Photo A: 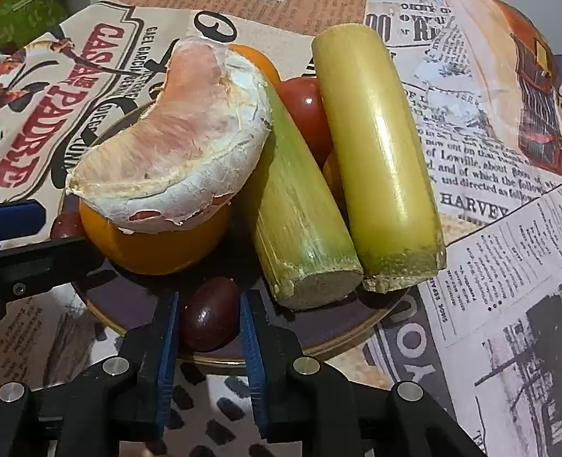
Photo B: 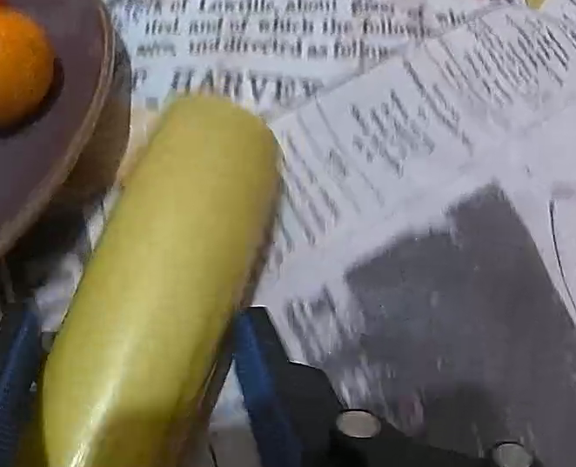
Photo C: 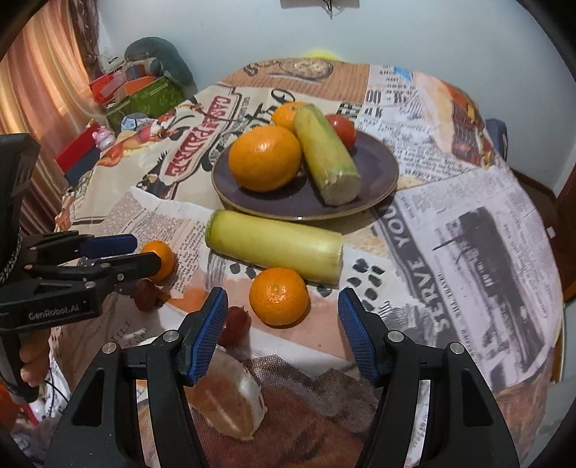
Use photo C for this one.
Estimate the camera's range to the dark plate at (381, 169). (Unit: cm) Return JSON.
{"value_cm": 20.0}
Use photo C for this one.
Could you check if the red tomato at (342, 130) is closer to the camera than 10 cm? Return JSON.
{"value": false}
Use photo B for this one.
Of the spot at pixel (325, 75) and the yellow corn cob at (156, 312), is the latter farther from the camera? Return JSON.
{"value": false}
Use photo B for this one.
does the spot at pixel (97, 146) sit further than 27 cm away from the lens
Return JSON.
{"value": false}
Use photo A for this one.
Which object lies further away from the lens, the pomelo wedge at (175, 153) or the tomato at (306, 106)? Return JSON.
{"value": "tomato"}
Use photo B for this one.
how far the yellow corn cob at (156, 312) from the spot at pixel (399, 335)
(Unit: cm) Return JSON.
{"value_cm": 6.2}
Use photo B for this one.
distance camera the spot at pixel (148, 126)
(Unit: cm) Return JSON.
{"value_cm": 15.3}
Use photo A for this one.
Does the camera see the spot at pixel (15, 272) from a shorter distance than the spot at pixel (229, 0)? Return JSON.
{"value": true}
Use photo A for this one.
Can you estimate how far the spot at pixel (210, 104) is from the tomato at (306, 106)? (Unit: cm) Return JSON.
{"value_cm": 6.9}
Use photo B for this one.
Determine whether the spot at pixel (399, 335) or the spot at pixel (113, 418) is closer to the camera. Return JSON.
{"value": "spot at pixel (113, 418)"}
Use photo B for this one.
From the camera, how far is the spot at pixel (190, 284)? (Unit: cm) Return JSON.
{"value_cm": 10.0}
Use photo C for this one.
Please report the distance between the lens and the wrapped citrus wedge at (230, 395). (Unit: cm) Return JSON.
{"value_cm": 9.7}
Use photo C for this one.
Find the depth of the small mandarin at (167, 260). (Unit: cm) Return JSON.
{"value_cm": 16.5}
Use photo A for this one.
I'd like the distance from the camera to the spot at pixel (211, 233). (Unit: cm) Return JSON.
{"value_cm": 13.1}
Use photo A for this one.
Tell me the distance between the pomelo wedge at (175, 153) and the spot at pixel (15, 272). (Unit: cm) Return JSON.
{"value_cm": 6.8}
